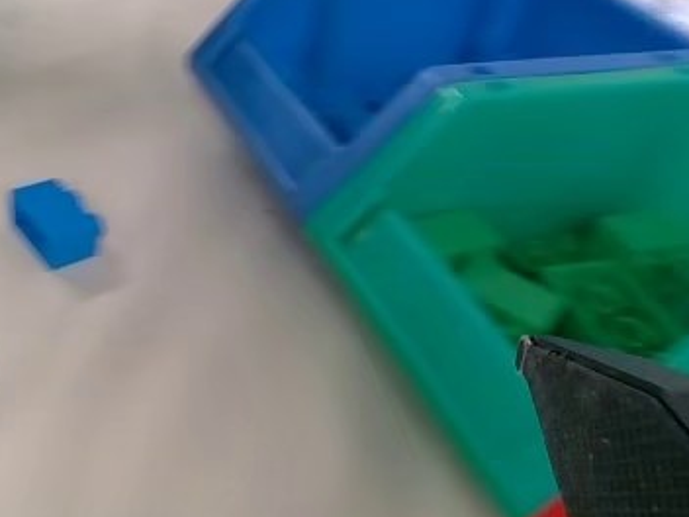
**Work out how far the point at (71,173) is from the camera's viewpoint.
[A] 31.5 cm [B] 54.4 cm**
A

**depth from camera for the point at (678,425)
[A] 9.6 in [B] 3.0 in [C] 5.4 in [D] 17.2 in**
B

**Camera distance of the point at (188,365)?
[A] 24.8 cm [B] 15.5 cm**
A

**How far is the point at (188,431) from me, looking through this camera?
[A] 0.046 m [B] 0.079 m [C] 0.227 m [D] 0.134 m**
C

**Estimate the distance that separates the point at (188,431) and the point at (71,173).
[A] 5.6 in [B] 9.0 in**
A

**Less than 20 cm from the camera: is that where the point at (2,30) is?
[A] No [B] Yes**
A

